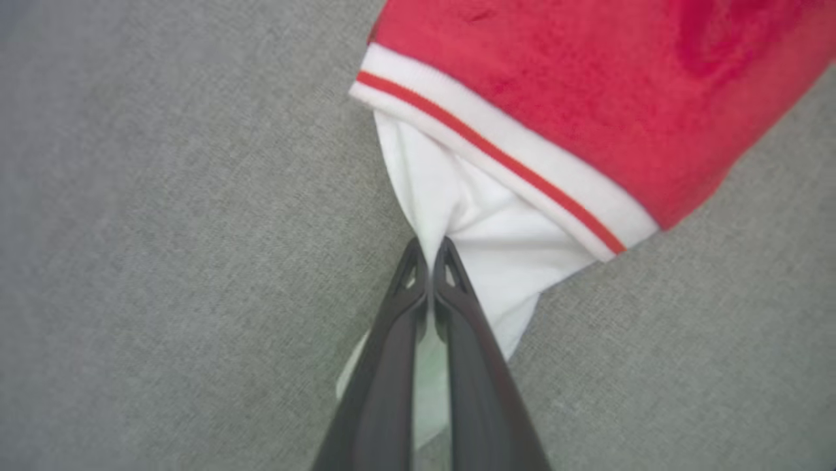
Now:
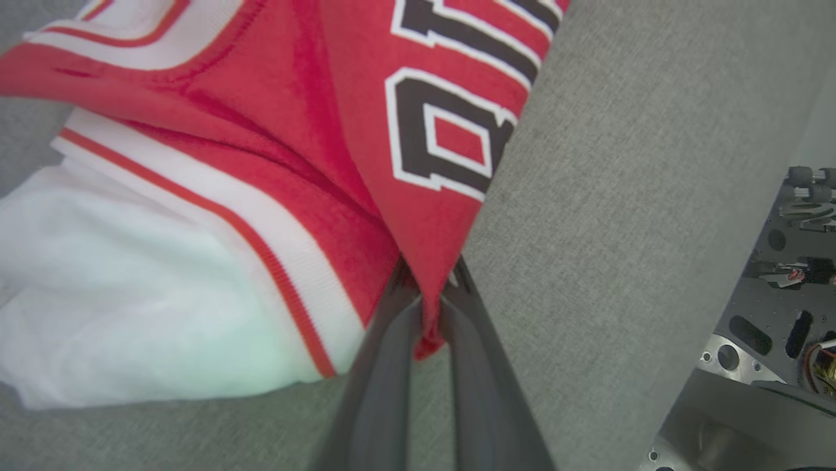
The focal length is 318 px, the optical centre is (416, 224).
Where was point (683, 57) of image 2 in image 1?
out of view
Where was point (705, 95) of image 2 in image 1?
out of view
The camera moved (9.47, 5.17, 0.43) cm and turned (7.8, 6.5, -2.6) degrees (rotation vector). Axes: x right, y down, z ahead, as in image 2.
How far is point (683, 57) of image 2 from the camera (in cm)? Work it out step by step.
In image 1: out of view, so can't triangulate
Estimated depth ~ 14.5 cm
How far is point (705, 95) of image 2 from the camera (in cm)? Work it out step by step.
In image 1: out of view, so can't triangulate
Estimated depth ~ 14.5 cm
